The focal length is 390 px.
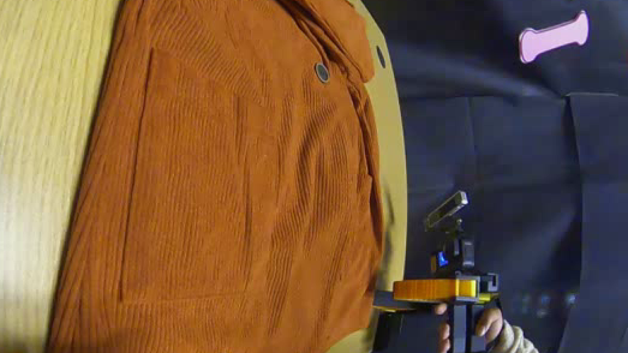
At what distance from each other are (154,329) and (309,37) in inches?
11.96

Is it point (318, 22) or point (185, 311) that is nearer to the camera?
point (185, 311)

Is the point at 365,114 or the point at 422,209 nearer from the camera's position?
the point at 365,114

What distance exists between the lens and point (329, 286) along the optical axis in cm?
36.1

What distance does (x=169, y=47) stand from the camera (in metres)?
0.17

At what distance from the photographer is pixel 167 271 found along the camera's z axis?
162 mm

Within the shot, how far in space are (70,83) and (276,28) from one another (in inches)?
7.82

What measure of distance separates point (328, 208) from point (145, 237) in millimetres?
212

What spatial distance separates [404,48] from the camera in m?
0.79

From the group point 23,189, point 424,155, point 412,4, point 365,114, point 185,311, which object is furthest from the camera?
point 424,155

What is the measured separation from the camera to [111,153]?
13.7cm

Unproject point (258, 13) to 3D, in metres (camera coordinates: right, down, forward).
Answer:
(-0.029, -0.136, 0.264)

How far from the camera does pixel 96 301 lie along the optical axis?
0.416ft

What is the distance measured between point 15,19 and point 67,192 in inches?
3.23

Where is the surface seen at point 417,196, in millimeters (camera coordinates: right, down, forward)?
(297, 53, 1057)

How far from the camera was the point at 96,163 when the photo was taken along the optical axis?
0.428ft

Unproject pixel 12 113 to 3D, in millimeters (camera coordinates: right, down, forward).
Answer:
(-100, -29, 100)

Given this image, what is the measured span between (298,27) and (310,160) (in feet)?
0.45

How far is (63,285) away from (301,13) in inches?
12.28

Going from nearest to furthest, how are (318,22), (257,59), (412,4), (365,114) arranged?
(257,59) → (318,22) → (365,114) → (412,4)

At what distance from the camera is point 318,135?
0.33 metres

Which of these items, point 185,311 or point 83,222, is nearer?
point 83,222

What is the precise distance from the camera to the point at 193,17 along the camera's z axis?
7.47 inches
